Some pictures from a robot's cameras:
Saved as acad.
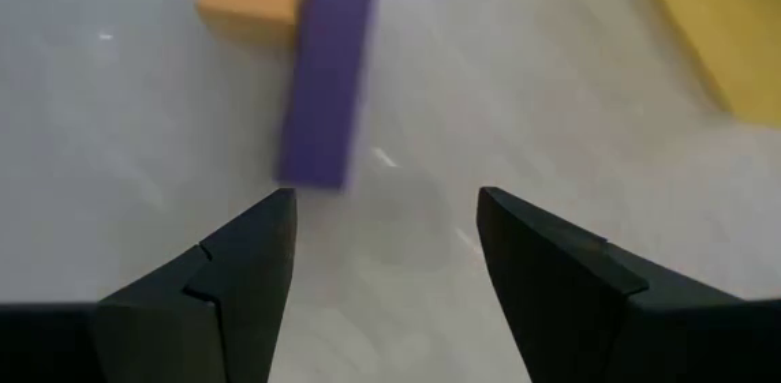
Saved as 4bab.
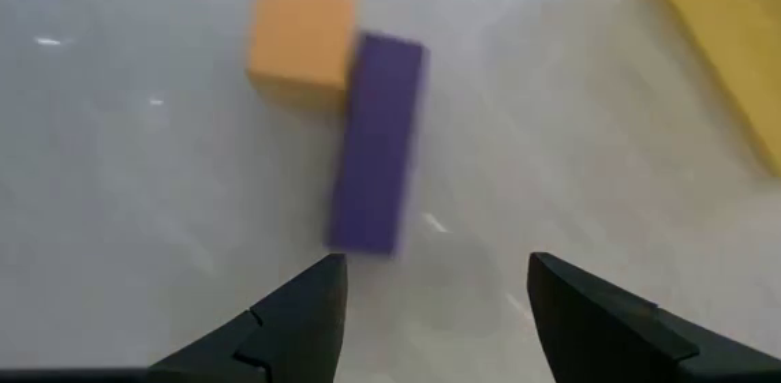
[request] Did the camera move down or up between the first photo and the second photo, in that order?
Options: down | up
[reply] up
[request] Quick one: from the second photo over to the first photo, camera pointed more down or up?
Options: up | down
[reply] down
